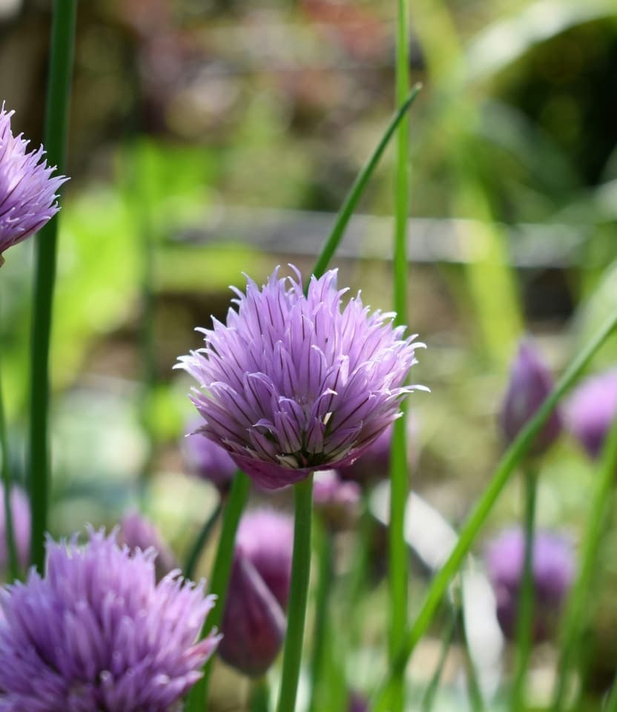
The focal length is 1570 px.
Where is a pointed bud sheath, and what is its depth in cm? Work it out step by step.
Position in the image: (250, 622)
Opposite edges: (244, 557), (254, 676)
Size in the image = √((254 - 244)² + (676 - 557)²) = 119 px
Real size ≈ 1.8 cm
Depth = focal length · real size / size in the image = 1570 · 1.8 / 119 = 23.7 cm
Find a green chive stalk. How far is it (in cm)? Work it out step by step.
Position in the image: (202, 541)
Opposite edges: (185, 575), (222, 498)
Size in the image = √((222 - 185)² + (575 - 498)²) = 85 px
Real size ≈ 1.4 cm
Depth = focal length · real size / size in the image = 1570 · 1.4 / 85 = 25.9 cm
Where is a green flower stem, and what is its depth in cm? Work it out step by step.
Position in the image: (360, 186)
Opposite edges: (314, 274), (417, 84)
Size in the image = √((417 - 314)² + (274 - 84)²) = 216 px
Real size ≈ 2.9 cm
Depth = focal length · real size / size in the image = 1570 · 2.9 / 216 = 21.1 cm
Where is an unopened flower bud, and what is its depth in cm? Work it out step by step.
Position in the image: (528, 397)
Opposite edges: (525, 341), (535, 454)
Size in the image = √((535 - 525)² + (454 - 341)²) = 113 px
Real size ≈ 2.1 cm
Depth = focal length · real size / size in the image = 1570 · 2.1 / 113 = 29.2 cm
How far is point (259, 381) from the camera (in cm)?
18.7
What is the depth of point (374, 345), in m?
0.189
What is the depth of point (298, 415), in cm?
18.5
